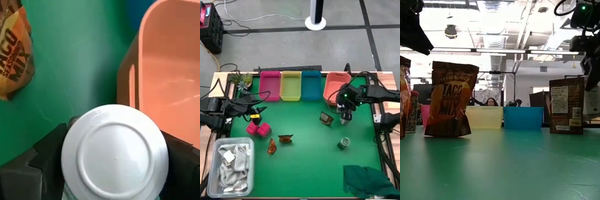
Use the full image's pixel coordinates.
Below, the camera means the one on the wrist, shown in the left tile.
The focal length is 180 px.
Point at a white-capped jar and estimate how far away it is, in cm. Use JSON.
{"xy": [115, 154], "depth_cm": 7.3}
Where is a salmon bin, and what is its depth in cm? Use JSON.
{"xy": [198, 83], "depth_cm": 20.4}
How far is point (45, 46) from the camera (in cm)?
21.6
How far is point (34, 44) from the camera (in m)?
0.215
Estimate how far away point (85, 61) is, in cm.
22.1
